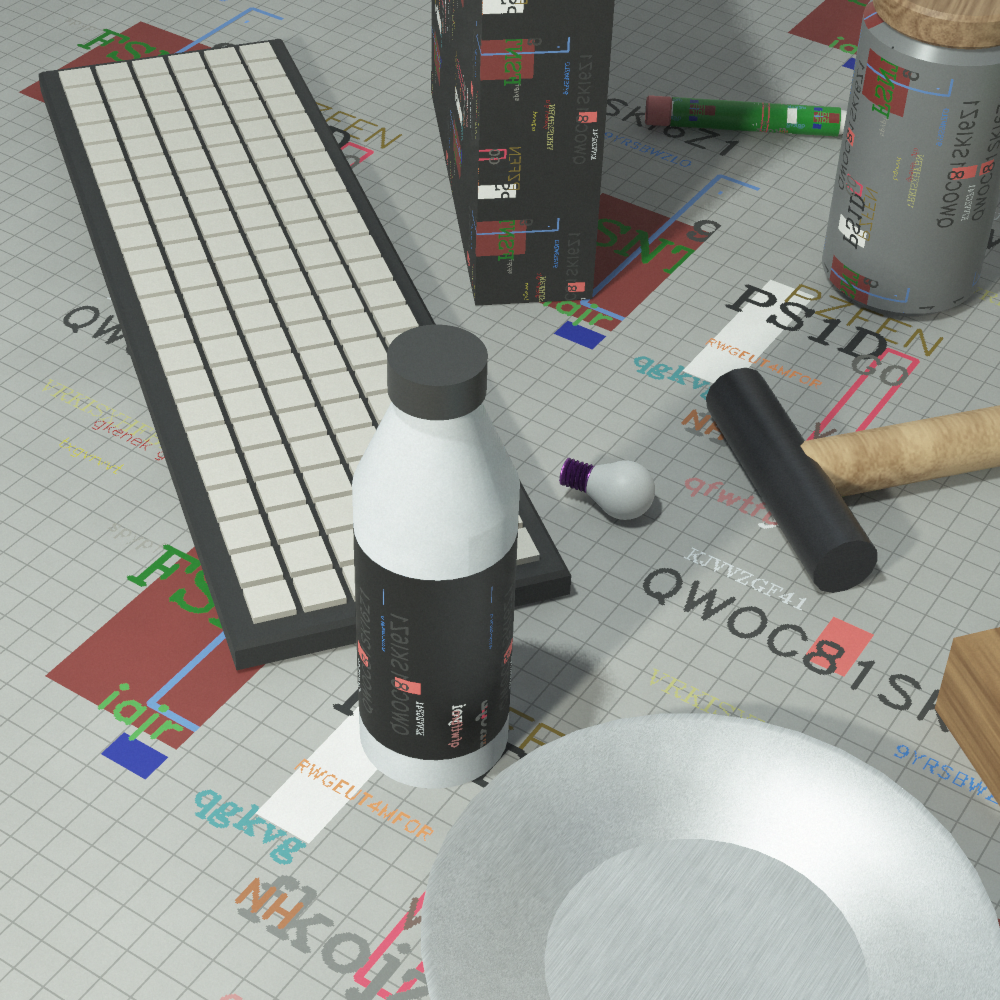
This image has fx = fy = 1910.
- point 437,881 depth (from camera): 0.601 m
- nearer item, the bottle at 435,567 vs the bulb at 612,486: the bottle
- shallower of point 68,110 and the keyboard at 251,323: the keyboard at 251,323
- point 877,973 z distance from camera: 0.602 m
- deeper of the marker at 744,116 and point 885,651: the marker at 744,116
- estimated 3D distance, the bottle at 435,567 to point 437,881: 0.100 m
